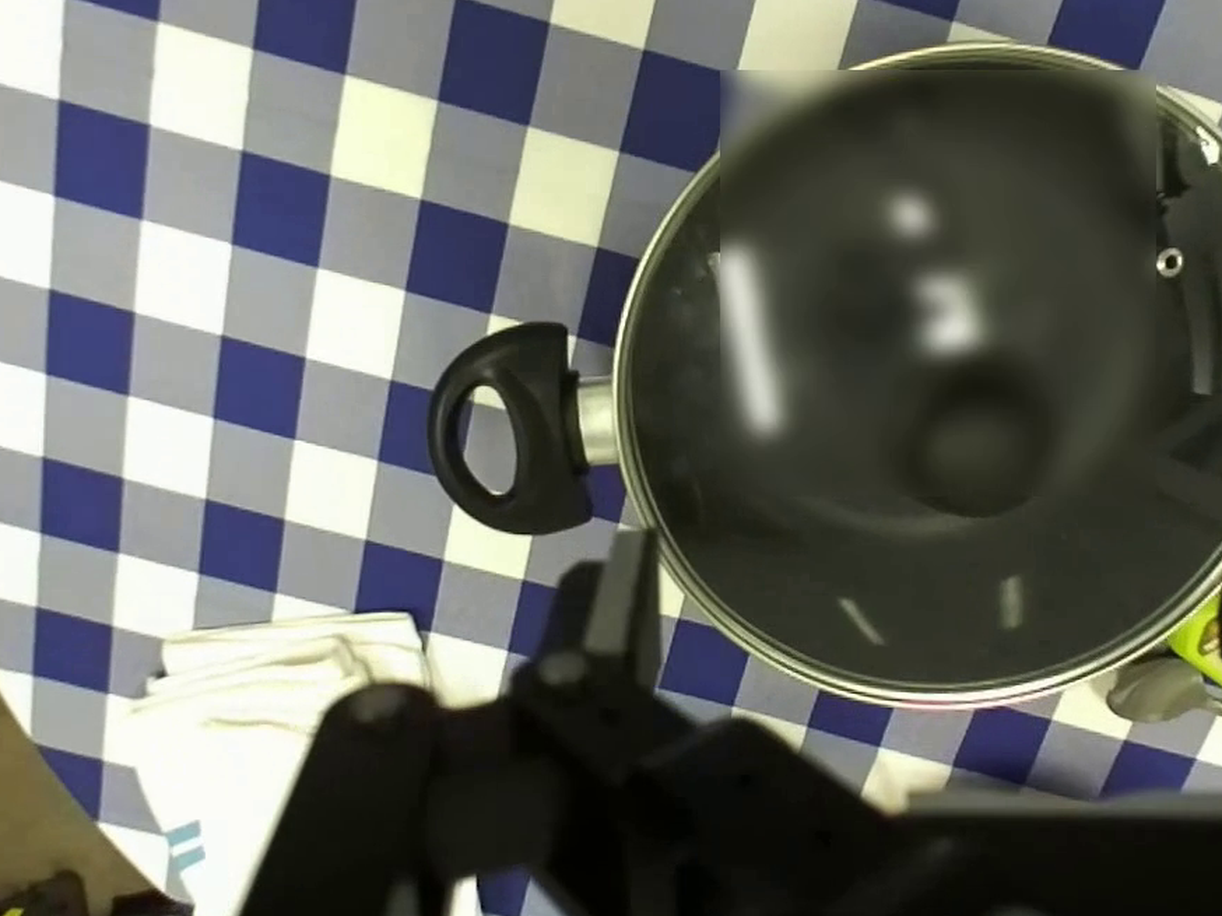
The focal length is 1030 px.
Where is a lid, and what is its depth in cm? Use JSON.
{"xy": [962, 403], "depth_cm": 32.9}
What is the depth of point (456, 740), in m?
0.106
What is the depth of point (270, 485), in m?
0.512
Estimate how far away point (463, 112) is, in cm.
44.7
